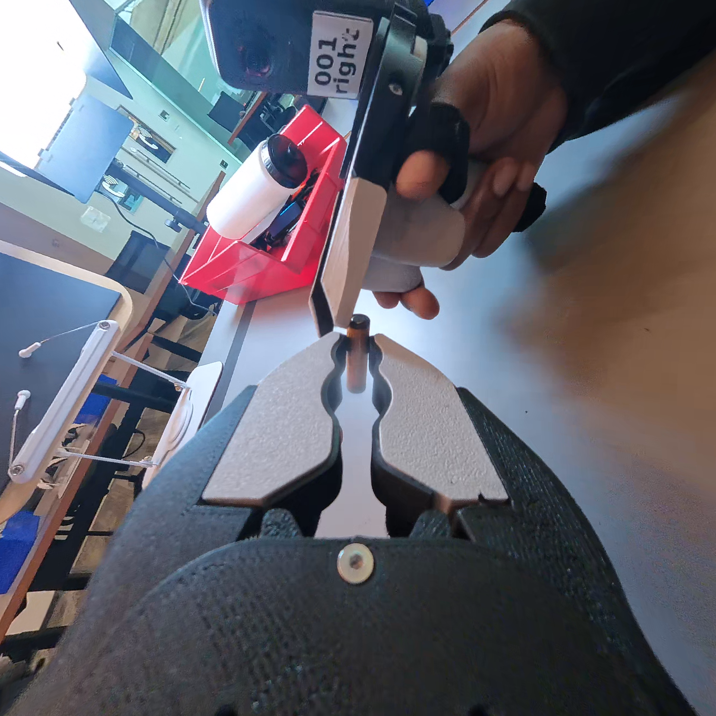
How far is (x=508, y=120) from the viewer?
14.6 centimetres

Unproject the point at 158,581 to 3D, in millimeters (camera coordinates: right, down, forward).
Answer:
(-34, 38, 51)

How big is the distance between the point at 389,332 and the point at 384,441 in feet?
0.601

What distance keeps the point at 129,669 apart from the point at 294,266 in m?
0.357

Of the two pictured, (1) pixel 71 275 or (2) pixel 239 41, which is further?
(1) pixel 71 275

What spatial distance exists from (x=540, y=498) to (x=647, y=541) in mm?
90

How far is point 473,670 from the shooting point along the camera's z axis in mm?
40

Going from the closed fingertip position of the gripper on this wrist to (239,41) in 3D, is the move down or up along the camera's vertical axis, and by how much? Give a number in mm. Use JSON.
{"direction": "up", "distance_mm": 145}

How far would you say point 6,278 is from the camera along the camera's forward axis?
398 mm

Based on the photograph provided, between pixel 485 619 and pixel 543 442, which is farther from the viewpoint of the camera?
pixel 543 442

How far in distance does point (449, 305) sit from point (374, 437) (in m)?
0.167

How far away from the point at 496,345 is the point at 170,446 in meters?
0.525

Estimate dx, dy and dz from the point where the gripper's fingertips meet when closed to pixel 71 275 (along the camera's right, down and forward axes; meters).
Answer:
(-0.410, -0.110, 0.287)

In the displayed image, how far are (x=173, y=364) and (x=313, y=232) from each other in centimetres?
396.8

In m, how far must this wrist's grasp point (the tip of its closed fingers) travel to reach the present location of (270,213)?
0.372

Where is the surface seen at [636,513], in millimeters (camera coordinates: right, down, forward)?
(107, 59, 115)

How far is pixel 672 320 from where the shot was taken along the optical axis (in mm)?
131

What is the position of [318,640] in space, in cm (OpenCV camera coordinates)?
(-0.6, 3.9, 4.2)

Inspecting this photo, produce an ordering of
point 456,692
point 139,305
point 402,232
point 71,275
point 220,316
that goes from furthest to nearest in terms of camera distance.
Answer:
point 139,305
point 220,316
point 71,275
point 402,232
point 456,692

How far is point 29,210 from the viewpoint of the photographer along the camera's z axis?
11.565 feet

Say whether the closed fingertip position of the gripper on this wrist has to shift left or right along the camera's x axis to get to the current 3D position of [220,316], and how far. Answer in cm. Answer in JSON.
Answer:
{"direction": "left", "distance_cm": 29.4}

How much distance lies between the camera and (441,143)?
0.380 ft

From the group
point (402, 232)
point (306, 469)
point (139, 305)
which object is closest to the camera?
point (306, 469)

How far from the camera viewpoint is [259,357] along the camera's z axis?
0.415m

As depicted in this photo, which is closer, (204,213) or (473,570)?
(473,570)

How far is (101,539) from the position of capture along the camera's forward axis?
9.637 ft

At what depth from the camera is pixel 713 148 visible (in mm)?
146
